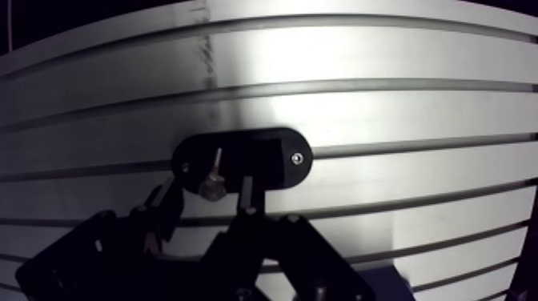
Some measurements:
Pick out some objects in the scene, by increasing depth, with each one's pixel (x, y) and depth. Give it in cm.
- metal key: [213, 189], 18.0 cm
- black oval plate: [277, 158], 21.8 cm

